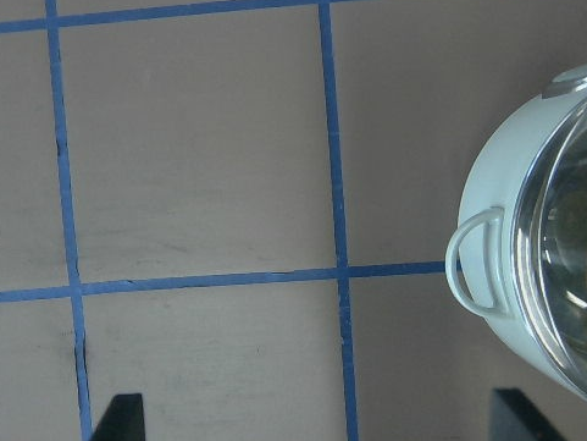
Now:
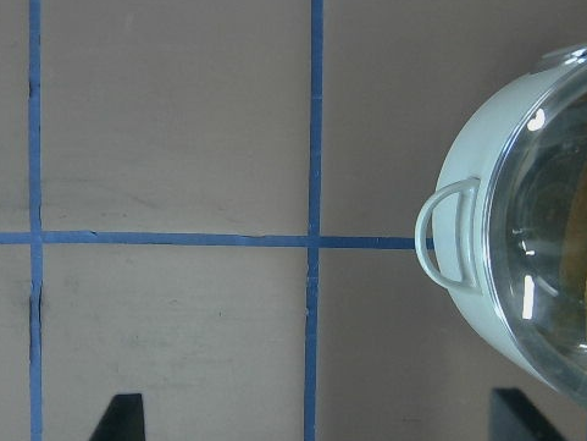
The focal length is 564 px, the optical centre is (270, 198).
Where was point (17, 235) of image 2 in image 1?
[57, 289]
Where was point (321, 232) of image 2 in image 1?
[349, 263]
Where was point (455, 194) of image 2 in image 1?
[482, 225]
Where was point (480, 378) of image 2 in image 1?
hidden
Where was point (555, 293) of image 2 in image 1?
[584, 305]
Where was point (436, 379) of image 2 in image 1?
[474, 396]
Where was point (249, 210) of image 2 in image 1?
[278, 247]
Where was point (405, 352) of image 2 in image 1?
[442, 372]
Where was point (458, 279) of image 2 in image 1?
[490, 305]
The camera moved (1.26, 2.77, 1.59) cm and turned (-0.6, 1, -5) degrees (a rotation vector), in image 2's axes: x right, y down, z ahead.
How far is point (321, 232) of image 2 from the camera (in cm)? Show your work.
In image 1: (349, 263)
Lens distortion: small
Without the rotation = (349, 263) rotated by (0.6, -1, 5) degrees = (333, 263)
Disparity in y = 263 - 232 = 31 px
Pixels from centre = 263 - 198 = 65 px
Depth = (focal length · move down - pixels from centre · move ahead) / disparity = (564 · 2.77 - 65 · 1.59) / 31 = (1562.28 - 103.35) / 31 = 1458.93 / 31 = 47.1 cm
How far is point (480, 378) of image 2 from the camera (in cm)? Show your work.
In image 1: hidden, so can't triangulate
Depth ≈ 47.6 cm
